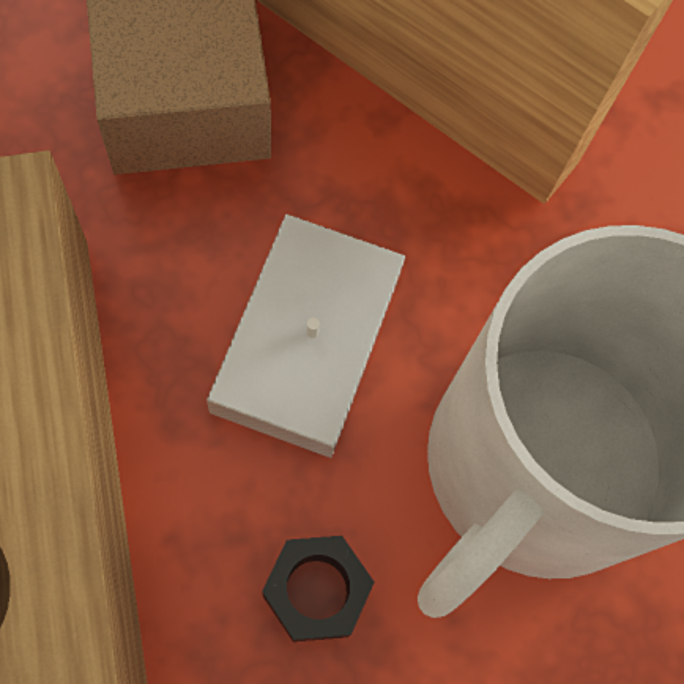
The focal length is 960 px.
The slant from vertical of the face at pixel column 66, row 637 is 90 degrees.
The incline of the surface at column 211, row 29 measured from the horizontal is 0 degrees.
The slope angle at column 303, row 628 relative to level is 0 degrees.
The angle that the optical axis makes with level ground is 69 degrees.
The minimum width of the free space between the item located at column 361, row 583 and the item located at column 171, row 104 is 152 mm.
